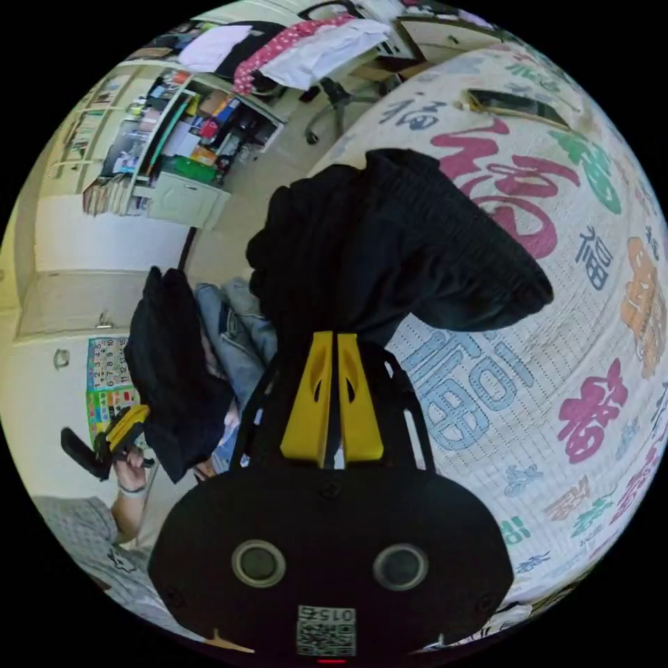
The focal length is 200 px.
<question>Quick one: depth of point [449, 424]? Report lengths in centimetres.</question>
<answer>13.2</answer>
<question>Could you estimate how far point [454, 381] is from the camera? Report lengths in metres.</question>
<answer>0.131</answer>
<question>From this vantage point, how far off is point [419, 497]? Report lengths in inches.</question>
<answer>1.6</answer>
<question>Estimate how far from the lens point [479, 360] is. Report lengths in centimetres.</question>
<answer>12.2</answer>
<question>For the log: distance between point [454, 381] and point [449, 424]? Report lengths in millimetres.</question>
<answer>35</answer>
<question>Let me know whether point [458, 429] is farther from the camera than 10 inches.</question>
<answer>no</answer>
